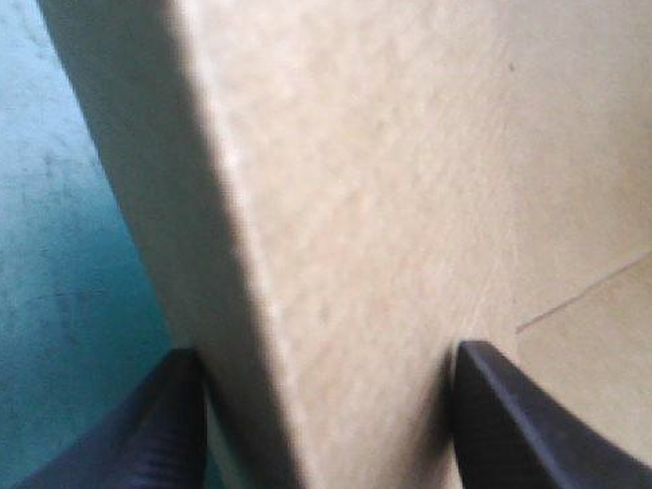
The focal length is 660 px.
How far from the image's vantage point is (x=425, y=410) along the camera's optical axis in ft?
0.387

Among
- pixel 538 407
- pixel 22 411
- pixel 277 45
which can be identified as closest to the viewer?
pixel 277 45

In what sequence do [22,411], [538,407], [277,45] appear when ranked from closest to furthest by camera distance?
1. [277,45]
2. [538,407]
3. [22,411]

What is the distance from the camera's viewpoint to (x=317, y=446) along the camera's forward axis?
8.7 centimetres

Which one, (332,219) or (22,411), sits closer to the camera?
(332,219)

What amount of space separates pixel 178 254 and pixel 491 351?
2.11 inches

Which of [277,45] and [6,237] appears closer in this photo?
[277,45]

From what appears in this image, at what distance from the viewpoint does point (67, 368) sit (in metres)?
0.289

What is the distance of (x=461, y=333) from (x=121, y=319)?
0.207m

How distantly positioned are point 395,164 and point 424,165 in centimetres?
1.1

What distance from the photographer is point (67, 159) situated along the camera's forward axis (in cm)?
30.1

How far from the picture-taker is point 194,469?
0.359 feet

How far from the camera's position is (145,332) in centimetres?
30.5

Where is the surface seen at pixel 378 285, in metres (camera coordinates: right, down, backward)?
(0.008, 0.006, -0.097)

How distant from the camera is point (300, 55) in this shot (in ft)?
0.242

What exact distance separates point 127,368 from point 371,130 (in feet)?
0.787

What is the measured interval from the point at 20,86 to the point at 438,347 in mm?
251

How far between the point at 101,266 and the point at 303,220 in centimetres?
24.3

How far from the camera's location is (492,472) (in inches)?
3.87

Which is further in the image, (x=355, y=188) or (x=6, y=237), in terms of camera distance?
(x=6, y=237)

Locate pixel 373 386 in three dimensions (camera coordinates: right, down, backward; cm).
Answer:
(0.7, 2.1, -9.9)

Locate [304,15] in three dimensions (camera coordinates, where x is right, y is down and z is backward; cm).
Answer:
(-0.2, -2.6, -7.4)

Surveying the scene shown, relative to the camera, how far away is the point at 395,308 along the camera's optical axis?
0.103m
